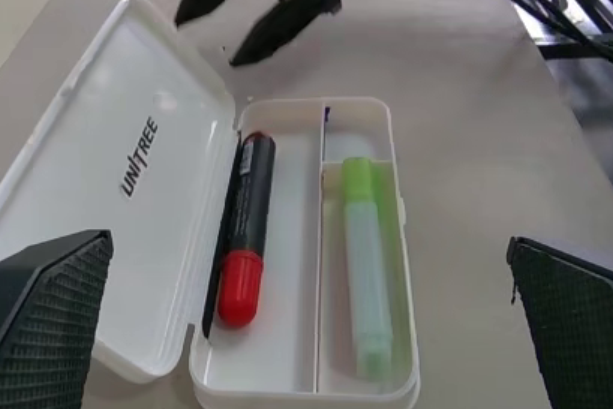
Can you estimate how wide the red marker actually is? about 1.6 cm
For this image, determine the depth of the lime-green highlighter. about 23.9 cm
